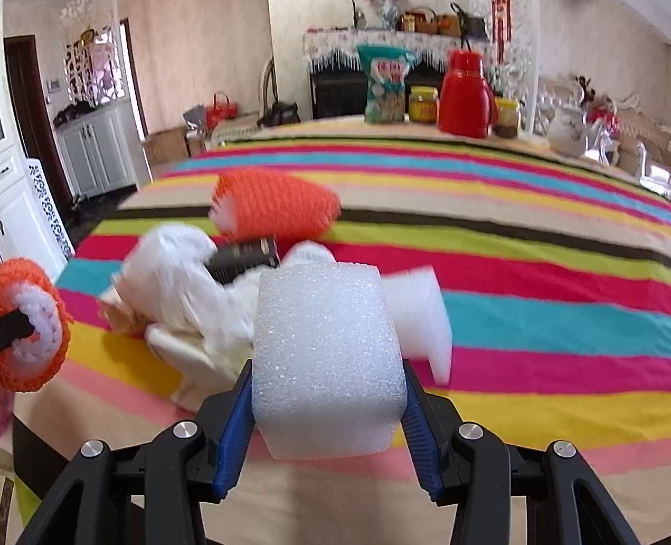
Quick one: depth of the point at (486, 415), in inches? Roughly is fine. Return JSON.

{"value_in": 7}

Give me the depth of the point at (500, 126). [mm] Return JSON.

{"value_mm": 738}

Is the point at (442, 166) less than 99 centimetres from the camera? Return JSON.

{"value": true}

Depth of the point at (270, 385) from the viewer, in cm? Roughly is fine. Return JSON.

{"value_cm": 10}

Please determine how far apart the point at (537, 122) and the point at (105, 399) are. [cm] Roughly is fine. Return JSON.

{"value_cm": 280}

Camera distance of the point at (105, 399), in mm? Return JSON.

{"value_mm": 193}

